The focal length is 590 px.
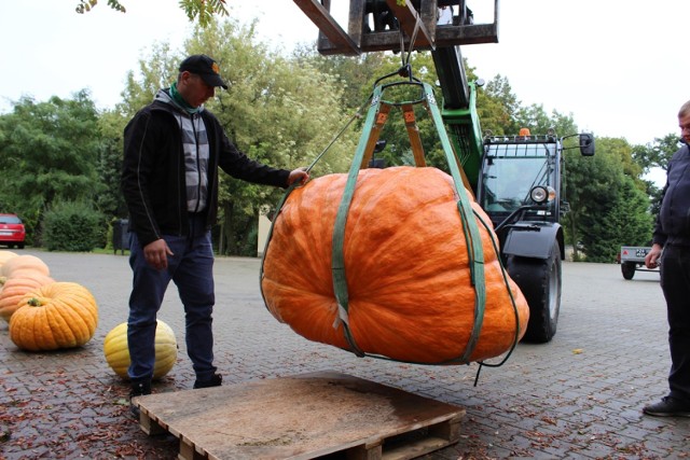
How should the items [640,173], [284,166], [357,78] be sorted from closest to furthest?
[284,166], [357,78], [640,173]

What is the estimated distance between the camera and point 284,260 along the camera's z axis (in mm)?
3314

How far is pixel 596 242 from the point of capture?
33562mm

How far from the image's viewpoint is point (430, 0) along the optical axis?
369 cm

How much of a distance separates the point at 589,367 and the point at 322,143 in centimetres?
1994

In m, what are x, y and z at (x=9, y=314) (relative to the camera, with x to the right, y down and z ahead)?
(-3.68, 0.92, 6.43)

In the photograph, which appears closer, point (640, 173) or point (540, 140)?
point (540, 140)

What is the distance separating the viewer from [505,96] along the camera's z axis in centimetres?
3884

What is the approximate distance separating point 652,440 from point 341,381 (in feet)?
6.15

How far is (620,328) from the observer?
25.7 feet

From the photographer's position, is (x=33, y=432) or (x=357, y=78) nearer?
(x=33, y=432)

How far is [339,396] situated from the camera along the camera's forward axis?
3375 millimetres

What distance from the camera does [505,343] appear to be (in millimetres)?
3061

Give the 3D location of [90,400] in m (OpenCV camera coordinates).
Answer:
(-1.73, 1.16, 3.98)

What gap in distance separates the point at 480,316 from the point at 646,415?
1.92 metres

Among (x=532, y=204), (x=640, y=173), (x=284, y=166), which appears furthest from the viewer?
(x=640, y=173)

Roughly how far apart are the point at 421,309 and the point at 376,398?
80 centimetres

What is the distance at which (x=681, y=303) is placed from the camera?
155 inches

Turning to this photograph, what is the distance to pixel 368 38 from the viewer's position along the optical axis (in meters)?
3.97

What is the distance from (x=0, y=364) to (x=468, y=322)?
419cm

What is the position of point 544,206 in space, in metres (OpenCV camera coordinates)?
(2.37, -0.28, 6.97)

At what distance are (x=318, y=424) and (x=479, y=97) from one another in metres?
30.7

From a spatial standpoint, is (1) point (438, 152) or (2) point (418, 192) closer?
(2) point (418, 192)
